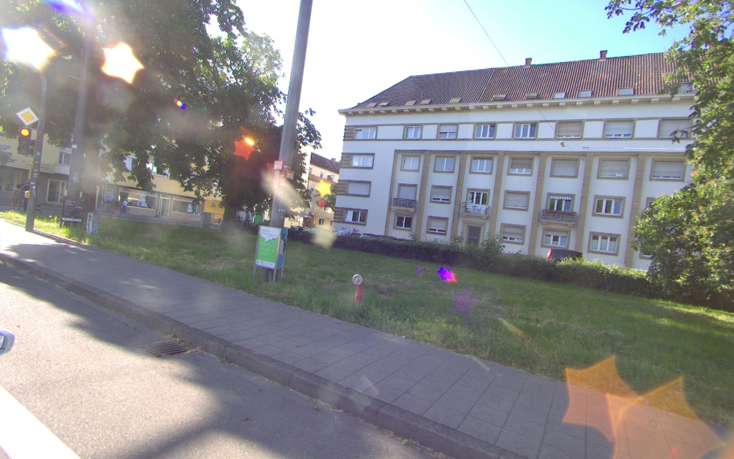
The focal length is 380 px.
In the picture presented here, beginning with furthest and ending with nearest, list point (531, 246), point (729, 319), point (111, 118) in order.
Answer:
point (531, 246)
point (111, 118)
point (729, 319)

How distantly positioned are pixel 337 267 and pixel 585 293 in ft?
34.3

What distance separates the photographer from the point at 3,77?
16.0 meters

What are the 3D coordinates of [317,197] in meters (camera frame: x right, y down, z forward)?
(-9.71, -7.55, 71.08)

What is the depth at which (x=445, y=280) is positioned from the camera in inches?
518

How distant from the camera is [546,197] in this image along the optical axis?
34.5 m

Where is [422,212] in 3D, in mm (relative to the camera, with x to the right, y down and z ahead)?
(5653, -2758, 39692)

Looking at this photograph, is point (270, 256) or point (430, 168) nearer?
point (270, 256)

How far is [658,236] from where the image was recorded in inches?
458

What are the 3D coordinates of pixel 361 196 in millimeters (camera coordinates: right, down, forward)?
(-844, -4777, 43110)

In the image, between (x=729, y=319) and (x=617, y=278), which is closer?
(x=729, y=319)

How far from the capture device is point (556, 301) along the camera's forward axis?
36.2 ft

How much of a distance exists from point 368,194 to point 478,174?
484 inches

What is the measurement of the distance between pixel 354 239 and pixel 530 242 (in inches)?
729

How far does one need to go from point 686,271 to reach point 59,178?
4988cm

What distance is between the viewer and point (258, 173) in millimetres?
22438

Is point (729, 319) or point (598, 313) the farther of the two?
point (729, 319)

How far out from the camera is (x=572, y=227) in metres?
33.3

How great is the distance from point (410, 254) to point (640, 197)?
21470 mm

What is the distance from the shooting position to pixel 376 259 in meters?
19.4

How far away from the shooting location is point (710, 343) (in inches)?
292

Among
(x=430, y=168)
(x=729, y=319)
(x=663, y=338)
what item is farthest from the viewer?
(x=430, y=168)

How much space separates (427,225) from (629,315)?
29654 millimetres
